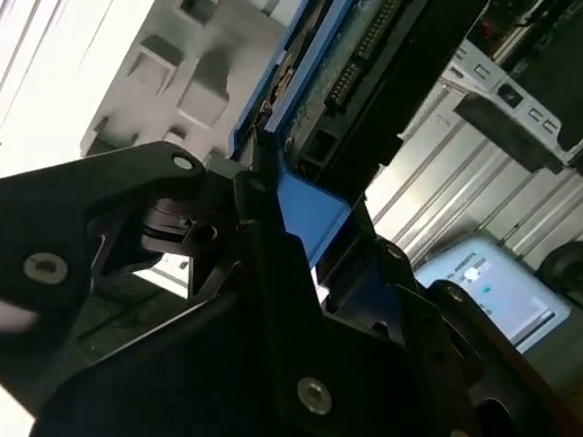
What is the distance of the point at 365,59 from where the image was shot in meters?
0.122

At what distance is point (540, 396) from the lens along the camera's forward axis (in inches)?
3.80

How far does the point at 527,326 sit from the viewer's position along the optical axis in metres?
0.616

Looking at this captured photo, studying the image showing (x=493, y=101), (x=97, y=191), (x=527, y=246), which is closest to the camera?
(x=97, y=191)

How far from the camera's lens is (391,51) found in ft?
0.391

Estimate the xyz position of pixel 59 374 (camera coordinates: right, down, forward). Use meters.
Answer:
(-0.033, 0.022, 0.062)

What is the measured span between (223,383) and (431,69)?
0.096 m

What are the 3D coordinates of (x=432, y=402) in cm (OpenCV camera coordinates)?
(2.3, 3.0, 7.5)

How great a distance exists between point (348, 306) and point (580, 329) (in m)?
2.231

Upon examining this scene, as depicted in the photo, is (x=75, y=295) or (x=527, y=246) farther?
(x=527, y=246)

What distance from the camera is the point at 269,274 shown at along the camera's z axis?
82mm

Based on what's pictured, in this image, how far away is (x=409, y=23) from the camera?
0.116 meters

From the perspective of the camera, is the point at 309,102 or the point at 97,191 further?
the point at 309,102

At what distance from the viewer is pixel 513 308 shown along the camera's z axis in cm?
59.7

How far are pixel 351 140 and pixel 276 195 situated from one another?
1.15 inches

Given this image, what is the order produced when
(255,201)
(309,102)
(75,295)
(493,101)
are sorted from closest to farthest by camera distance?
(75,295), (255,201), (309,102), (493,101)

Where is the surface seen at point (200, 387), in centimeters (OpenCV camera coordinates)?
(-1.3, 2.4, 6.5)

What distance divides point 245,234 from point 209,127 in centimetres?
24.3

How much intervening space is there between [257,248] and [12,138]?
472 mm

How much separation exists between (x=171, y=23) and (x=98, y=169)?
1.212 feet

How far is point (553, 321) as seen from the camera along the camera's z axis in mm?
611

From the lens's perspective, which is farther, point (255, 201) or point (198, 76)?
point (198, 76)

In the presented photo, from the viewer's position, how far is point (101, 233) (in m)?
0.089
